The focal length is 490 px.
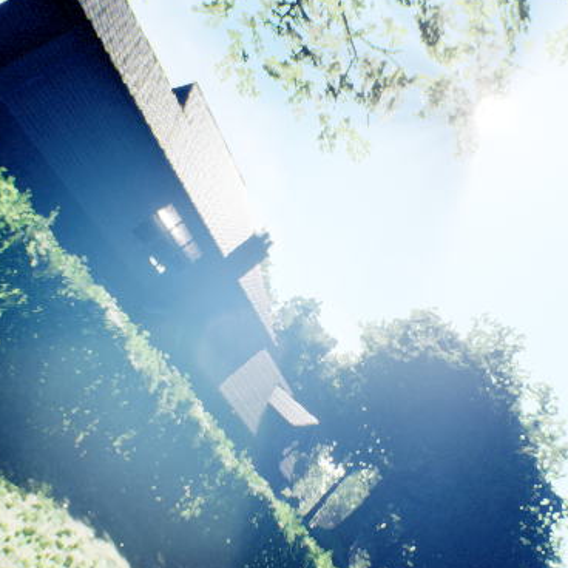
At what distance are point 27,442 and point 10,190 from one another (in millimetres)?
3910

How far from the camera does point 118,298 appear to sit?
19.1 meters

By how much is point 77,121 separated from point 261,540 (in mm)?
14337

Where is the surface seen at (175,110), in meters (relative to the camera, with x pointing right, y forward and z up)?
(-4.26, 19.87, 6.78)

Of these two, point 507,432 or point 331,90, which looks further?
point 507,432

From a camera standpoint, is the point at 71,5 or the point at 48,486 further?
the point at 71,5

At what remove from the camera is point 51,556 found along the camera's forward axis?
578 centimetres

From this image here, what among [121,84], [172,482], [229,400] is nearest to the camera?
[172,482]

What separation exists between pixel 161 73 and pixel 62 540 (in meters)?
17.5

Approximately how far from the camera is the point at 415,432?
161 ft

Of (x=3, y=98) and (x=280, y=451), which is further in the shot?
(x=280, y=451)

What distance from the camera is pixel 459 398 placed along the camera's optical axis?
45763 mm

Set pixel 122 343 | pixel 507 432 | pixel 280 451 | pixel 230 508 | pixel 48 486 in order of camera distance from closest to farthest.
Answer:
pixel 48 486 < pixel 122 343 < pixel 230 508 < pixel 280 451 < pixel 507 432

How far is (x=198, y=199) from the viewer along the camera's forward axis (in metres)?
19.7

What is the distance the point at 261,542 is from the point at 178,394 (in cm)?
622

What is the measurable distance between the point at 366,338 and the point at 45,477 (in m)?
47.6

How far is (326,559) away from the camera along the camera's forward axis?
16.6m

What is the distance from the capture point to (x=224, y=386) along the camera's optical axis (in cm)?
2419

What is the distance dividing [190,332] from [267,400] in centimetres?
983

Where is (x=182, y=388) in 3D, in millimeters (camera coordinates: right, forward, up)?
(-2203, 10819, -2318)

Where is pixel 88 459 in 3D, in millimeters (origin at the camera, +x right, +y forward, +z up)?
(-3835, 9716, -3481)

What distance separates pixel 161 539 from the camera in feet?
35.7

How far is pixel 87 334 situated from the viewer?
8.52 meters
